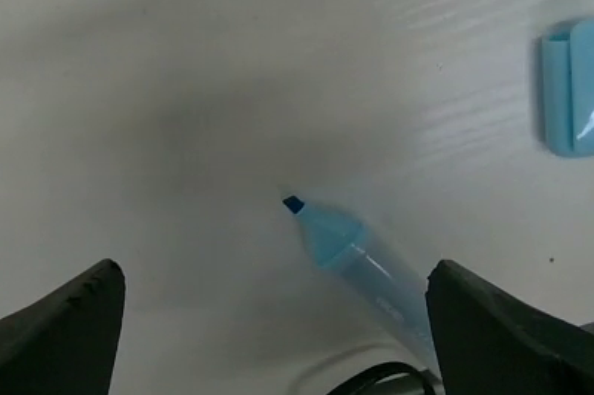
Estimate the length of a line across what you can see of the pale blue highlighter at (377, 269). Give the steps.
Physical span ≈ 2.0 cm
Edge pixels: (358, 291), (394, 253)
Apparent span = √((394 - 358)² + (291 - 253)²) = 52 px
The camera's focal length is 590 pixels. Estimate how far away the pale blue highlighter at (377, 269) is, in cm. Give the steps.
Distance = focal length × physical span / apparent span = 590 × 2.0 / 52 = 22.7 cm
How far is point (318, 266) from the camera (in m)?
0.217
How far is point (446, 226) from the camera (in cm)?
20.8
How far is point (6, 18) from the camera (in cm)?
18.6
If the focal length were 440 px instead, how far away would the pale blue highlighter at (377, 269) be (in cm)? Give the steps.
Distance = focal length × physical span / apparent span = 440 × 2.0 / 52 = 16.9 cm
